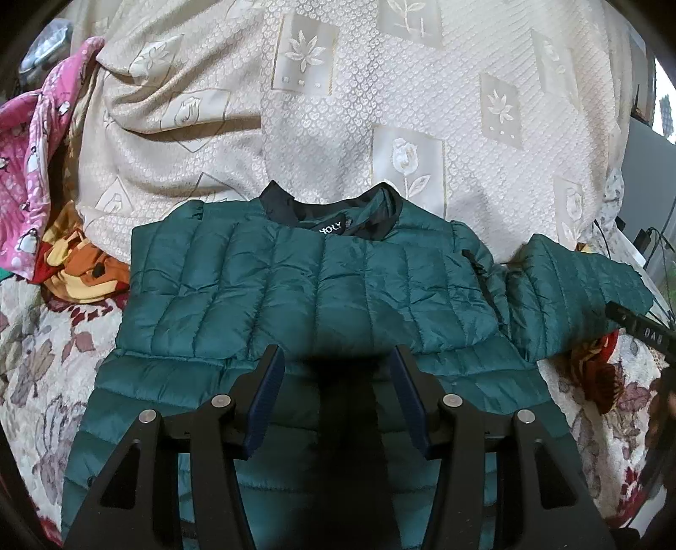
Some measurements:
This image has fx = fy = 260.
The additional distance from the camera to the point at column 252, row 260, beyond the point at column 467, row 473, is 200 millimetres.
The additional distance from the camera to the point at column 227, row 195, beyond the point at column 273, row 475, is 196 millimetres.
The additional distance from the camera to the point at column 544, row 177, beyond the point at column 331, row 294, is 70 millimetres.
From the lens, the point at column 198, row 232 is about 252 millimetres away.
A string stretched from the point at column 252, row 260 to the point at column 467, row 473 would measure 242 millimetres.
